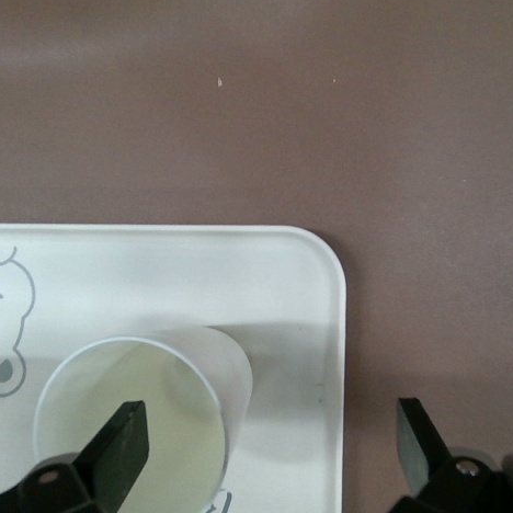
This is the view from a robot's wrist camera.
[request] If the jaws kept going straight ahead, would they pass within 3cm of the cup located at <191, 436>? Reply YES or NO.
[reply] NO
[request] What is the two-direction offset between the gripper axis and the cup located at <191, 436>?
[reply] left by 4.7cm / down by 4.6cm
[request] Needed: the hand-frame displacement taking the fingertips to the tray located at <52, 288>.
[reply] left by 13.5cm / up by 2.8cm / forward by 9.1cm
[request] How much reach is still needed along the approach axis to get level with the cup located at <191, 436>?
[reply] 5.7cm
